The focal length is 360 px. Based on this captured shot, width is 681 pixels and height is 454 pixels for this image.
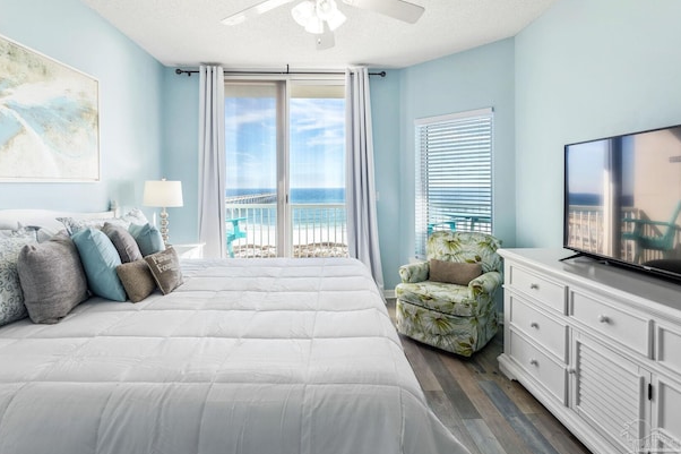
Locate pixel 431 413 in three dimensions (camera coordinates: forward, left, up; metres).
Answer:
(1.11, -0.27, -0.56)

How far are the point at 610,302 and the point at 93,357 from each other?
209 cm

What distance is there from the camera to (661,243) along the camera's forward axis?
1649mm

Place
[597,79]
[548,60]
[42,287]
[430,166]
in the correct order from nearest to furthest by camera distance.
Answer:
1. [42,287]
2. [597,79]
3. [548,60]
4. [430,166]

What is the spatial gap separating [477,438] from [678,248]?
1276 millimetres

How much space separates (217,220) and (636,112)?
374 centimetres

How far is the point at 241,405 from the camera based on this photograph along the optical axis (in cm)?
105

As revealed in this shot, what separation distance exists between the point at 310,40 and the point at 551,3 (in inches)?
79.7

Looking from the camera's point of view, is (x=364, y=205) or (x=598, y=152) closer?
(x=598, y=152)

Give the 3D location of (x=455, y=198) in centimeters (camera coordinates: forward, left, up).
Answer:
(398, -124, 31)

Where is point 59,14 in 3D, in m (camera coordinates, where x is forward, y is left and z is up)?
(2.49, 1.96, 1.48)

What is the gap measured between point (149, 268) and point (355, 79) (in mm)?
3138

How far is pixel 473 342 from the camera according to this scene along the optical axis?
2.80 m

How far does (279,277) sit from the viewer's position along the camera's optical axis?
92.8 inches

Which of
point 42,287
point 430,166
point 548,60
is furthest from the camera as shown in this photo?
point 430,166

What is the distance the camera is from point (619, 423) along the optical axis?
1620mm

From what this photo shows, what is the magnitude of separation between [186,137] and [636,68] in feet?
13.4

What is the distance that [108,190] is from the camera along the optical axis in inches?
122

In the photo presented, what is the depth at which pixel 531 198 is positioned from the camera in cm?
336

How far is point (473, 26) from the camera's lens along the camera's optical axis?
3.21 meters

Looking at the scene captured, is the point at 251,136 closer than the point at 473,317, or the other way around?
the point at 473,317

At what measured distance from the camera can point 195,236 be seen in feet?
13.9

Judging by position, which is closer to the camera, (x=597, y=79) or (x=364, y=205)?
(x=597, y=79)
